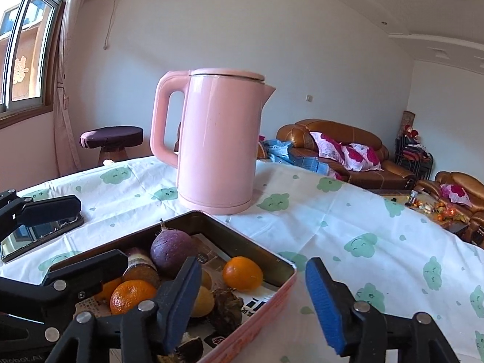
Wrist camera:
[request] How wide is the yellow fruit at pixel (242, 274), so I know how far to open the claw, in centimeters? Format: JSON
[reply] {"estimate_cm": 4.1}
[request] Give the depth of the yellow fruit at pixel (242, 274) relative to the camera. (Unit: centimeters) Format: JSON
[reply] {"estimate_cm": 21.2}
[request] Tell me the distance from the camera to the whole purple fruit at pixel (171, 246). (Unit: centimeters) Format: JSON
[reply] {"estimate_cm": 20.1}
